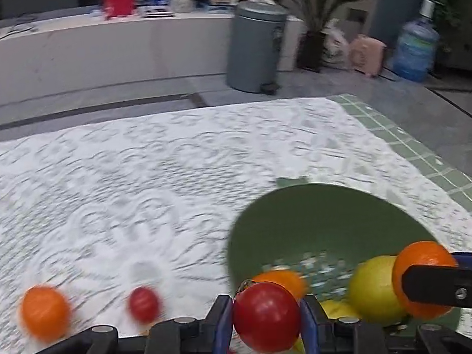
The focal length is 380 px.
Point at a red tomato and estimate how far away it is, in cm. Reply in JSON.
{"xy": [267, 312], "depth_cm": 13.7}
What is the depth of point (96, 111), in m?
1.40
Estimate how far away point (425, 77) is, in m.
2.49
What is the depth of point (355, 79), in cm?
210.5
